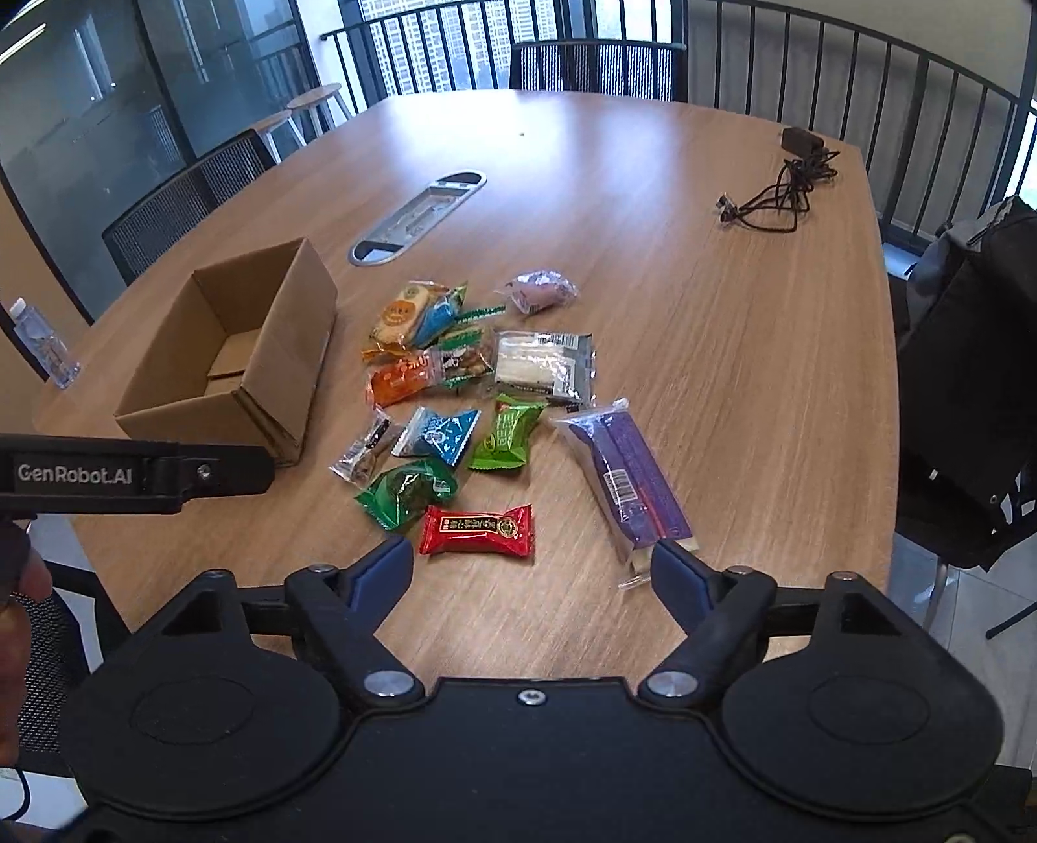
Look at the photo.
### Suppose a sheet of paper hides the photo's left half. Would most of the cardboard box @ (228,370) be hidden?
yes

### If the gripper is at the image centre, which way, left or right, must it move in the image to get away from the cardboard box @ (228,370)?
right

